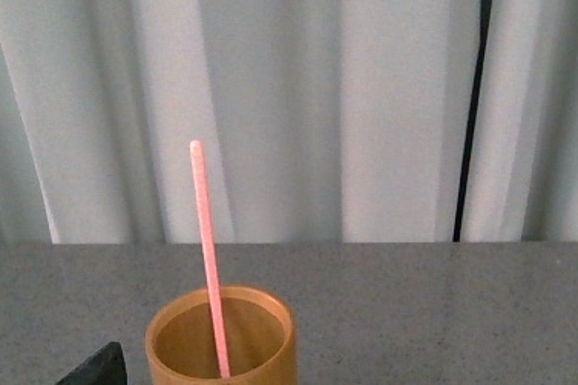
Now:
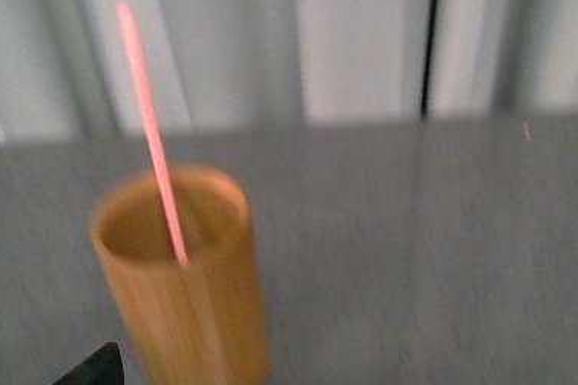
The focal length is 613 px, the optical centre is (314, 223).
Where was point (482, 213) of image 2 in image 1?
[514, 339]
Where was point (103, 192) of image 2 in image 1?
[147, 297]
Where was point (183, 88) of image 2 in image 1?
[229, 202]
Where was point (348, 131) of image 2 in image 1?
[384, 250]
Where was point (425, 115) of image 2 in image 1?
[458, 238]
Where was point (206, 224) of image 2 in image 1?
[248, 340]
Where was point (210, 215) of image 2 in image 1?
[253, 331]
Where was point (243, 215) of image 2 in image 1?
[286, 335]
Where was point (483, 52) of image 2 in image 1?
[516, 182]
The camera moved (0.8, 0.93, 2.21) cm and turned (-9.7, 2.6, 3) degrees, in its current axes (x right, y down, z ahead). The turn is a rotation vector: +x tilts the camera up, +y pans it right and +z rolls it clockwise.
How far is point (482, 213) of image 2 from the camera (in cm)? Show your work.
Match in image 1: (514, 339)
Lens distortion: small
With the camera's turn undone = (514, 339) rotated by (9.7, -2.6, -3) degrees = (484, 224)
Shift in y = 224 - 213 = 11 px
Pixels from centre = 224 - 223 = 1 px
Depth = (focal length × move down - pixels from centre × move ahead) / shift = (613 × 0.93 - 1 × 2.21) / 11 = (570.09 - 2.21) / 11 = 567.88 / 11 = 51.6 cm
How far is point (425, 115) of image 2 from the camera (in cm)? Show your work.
Match in image 1: (458, 238)
Lens distortion: small
With the camera's turn undone = (458, 238) rotated by (9.7, -2.6, -3) degrees = (428, 127)
Shift in y = 127 - 115 = 12 px
Pixels from centre = 127 - 223 = -96 px
Depth = (focal length × move down - pixels from centre × move ahead) / shift = (613 × 0.93 - (-96) × 2.21) / 12 = (570.09 - (-212.16)) / 12 = 782.25 / 12 = 65.2 cm
